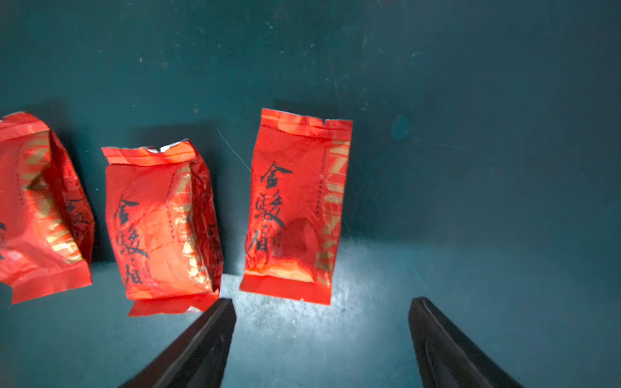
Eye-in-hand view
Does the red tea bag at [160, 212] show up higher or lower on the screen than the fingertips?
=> higher
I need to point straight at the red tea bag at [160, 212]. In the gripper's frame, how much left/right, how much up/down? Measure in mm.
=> 89 left, 23 up
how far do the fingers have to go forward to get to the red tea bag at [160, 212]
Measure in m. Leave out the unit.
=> 0.040
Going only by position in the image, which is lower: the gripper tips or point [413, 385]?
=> point [413, 385]
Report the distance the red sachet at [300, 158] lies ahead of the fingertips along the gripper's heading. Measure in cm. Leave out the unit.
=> 5.0
